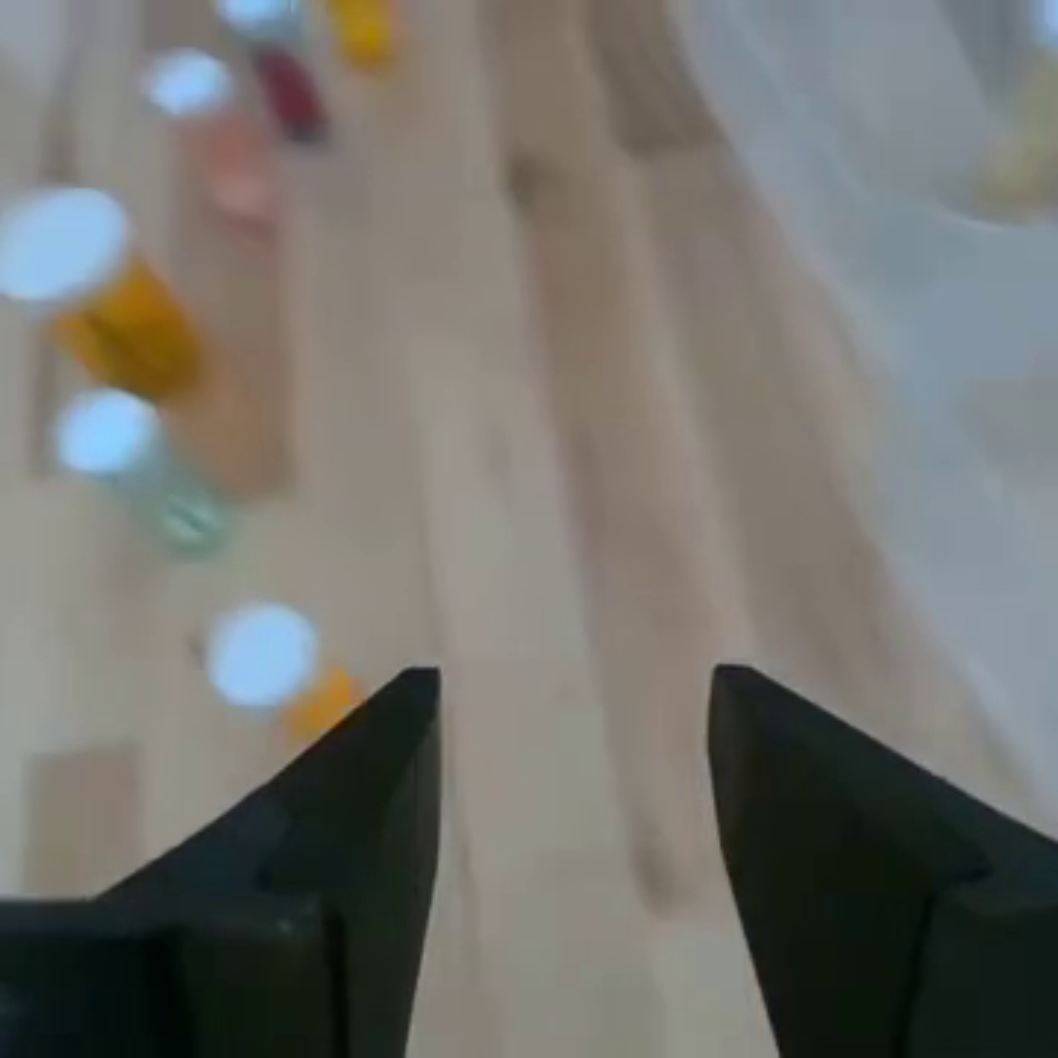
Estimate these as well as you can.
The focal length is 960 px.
A scanner reads this picture one horizontal line at a time, beginning with the bottom line. Which of the pale yellow pill bottle at x=66, y=265 or the cap at x=104, y=424 does it reach first?
the cap
Looking from the bottom of the picture upward, is the pale yellow pill bottle at x=66, y=265 seen earlier than the cap at x=104, y=424?
no
Which side of the image, right or left, is nearer to the pale yellow pill bottle at x=66, y=265?
left
